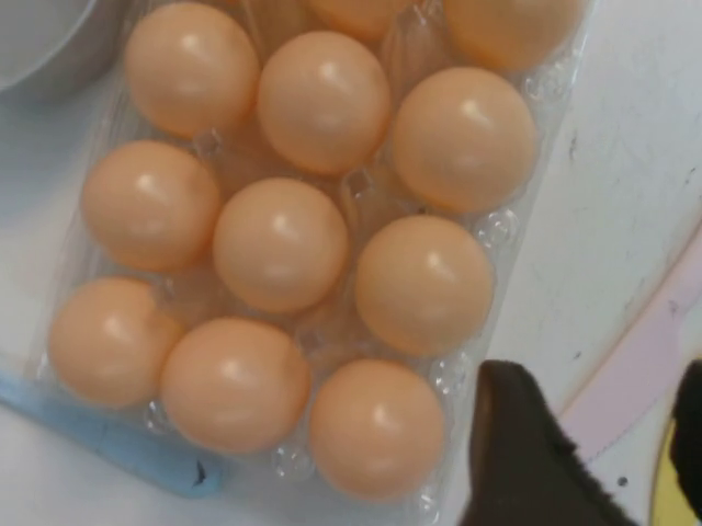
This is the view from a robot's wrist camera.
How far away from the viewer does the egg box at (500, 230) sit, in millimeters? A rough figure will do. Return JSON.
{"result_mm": 247}
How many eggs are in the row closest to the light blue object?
Three eggs
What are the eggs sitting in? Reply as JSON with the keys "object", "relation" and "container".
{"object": "eggs", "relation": "in", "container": "clear plastic egg carton"}
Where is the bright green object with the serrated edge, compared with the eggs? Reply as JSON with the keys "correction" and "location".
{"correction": "the object with the serrated edge is pink, not bright green", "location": "to the right of the eggs"}
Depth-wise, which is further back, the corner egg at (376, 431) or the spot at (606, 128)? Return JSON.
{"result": "spot at (606, 128)"}
